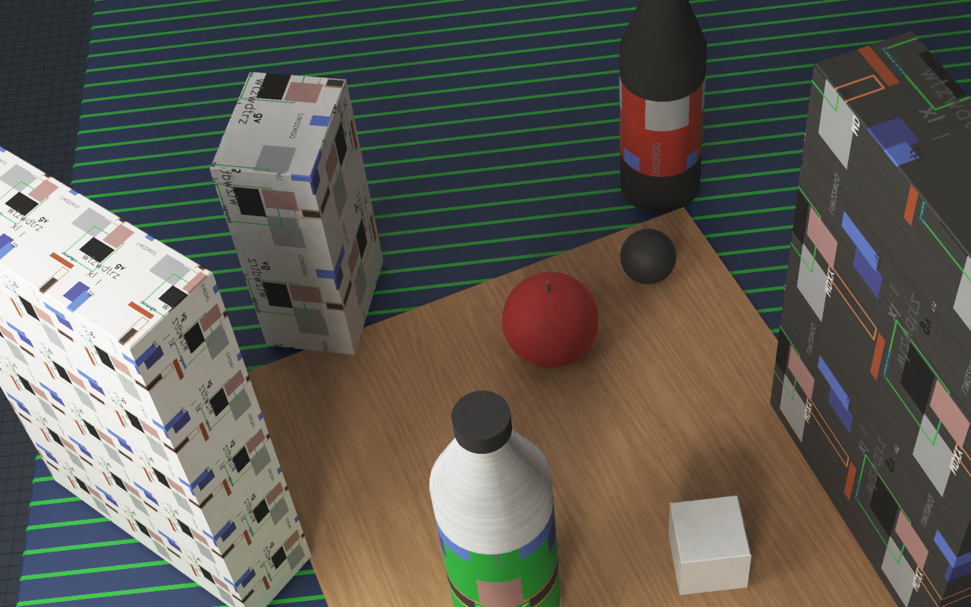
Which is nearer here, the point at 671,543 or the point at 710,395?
the point at 671,543

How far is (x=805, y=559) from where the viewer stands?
3.001 ft

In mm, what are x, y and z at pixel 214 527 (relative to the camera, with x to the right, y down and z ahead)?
(-152, 126, 828)

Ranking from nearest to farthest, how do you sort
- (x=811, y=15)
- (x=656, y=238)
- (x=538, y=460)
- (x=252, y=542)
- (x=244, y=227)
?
(x=538, y=460) → (x=252, y=542) → (x=244, y=227) → (x=656, y=238) → (x=811, y=15)

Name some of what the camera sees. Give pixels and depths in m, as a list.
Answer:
- block (709, 545): 0.879 m
- box (300, 210): 0.924 m

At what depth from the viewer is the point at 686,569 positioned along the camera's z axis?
0.88 metres

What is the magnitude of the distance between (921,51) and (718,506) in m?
0.30

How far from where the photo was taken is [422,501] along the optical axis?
96.2 centimetres

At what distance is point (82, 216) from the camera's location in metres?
0.75

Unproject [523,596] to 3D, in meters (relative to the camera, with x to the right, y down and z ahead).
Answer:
(0.021, 0.166, 0.836)

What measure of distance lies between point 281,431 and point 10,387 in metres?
0.19

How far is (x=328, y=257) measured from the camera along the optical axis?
3.137ft

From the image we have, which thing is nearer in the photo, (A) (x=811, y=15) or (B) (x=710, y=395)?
(B) (x=710, y=395)

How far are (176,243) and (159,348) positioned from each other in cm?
42.3

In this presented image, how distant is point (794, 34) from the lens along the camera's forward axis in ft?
3.98

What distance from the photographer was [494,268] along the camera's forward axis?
1.08 metres

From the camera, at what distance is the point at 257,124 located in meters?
0.93

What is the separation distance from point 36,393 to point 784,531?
0.46m
